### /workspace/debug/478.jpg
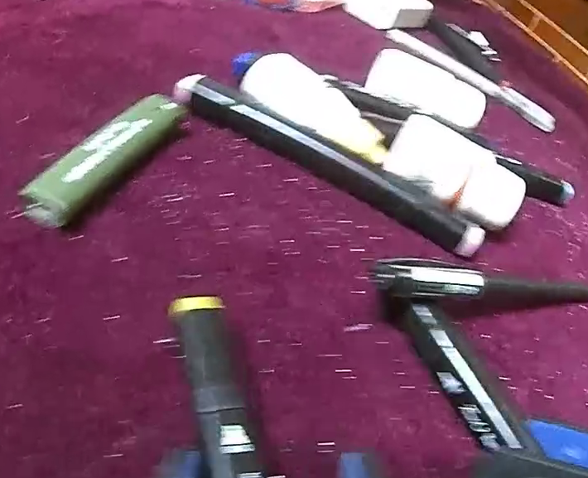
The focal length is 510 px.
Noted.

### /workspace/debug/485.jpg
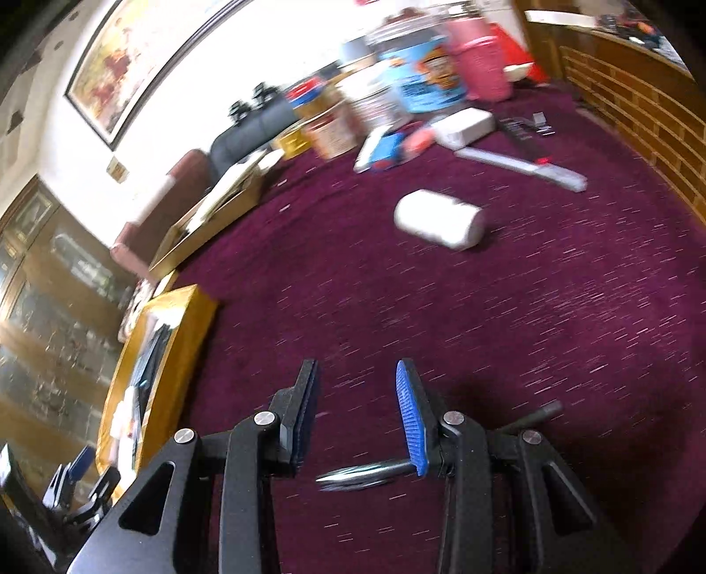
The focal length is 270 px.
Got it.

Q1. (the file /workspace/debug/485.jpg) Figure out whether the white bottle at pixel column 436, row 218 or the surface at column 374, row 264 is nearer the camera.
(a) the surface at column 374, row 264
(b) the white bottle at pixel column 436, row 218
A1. (b)

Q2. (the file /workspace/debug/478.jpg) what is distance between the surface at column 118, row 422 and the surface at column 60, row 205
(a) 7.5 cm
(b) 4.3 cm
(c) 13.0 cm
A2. (a)

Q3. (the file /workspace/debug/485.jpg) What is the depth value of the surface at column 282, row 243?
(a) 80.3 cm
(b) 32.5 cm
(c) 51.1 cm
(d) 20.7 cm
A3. (b)

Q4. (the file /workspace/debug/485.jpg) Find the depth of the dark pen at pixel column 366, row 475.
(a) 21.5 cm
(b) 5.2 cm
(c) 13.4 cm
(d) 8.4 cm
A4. (c)

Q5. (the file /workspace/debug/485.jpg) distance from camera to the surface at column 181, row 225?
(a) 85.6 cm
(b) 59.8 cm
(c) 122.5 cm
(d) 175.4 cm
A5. (b)

